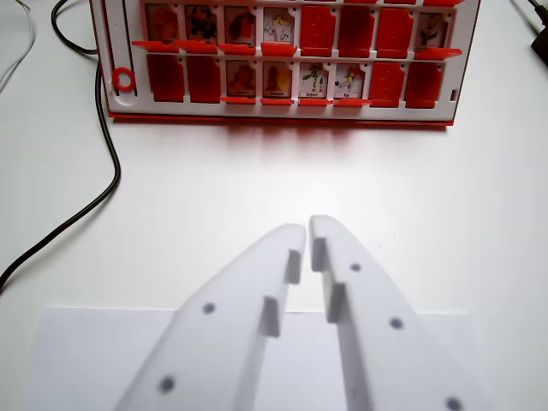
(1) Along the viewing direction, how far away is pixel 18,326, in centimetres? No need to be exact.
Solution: 19 centimetres
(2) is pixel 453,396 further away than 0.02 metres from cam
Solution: yep
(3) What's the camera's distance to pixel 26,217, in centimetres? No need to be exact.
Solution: 23 centimetres
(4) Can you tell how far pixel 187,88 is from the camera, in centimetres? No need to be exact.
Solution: 26 centimetres
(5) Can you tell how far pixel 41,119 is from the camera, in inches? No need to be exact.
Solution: 10 inches
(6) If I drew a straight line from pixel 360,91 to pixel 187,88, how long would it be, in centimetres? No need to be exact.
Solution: 15 centimetres
